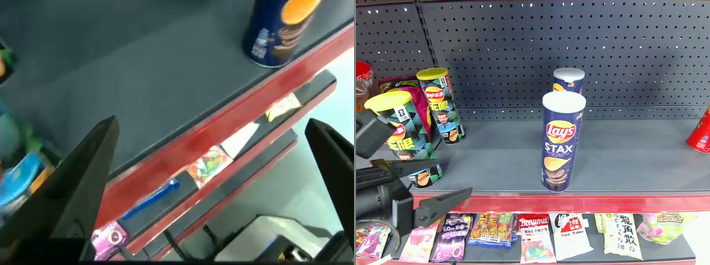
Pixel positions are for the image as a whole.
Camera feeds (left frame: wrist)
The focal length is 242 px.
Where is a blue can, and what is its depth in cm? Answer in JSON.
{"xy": [280, 29], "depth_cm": 26.4}
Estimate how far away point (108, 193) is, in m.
0.230
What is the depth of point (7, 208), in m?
0.183
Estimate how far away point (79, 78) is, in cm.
28.4
